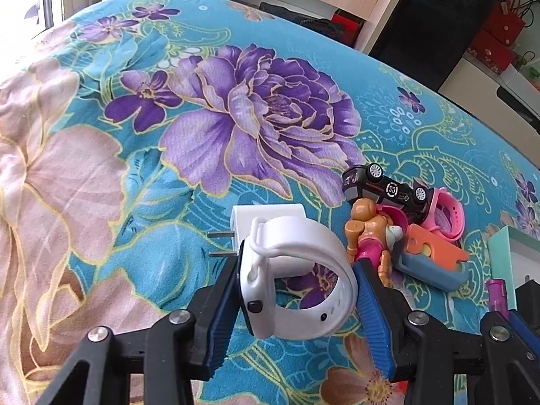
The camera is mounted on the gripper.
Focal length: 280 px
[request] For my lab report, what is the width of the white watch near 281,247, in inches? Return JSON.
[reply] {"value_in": 1.7}
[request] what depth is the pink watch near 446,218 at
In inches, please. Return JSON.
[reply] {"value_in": 9.9}
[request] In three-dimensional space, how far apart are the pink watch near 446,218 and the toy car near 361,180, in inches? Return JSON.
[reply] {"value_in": 4.7}
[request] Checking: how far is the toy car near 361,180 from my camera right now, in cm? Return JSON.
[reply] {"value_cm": 19.8}
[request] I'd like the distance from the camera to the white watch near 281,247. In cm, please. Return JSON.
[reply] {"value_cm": 9.5}
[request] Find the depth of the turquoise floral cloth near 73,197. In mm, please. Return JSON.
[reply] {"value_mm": 142}
